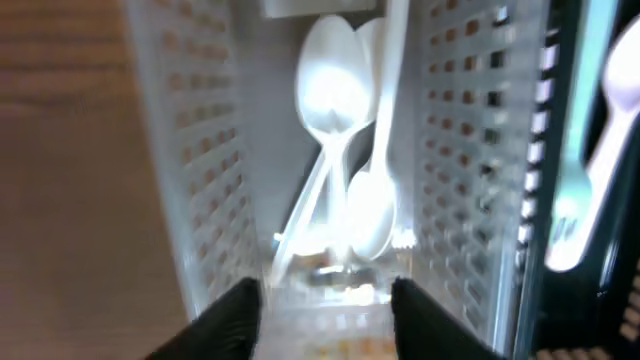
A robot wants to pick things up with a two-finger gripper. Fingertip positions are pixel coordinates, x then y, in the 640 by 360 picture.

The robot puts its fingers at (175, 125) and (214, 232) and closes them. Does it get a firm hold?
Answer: No

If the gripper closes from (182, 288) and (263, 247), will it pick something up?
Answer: Yes

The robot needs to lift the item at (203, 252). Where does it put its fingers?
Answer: [[152, 217], [251, 174]]

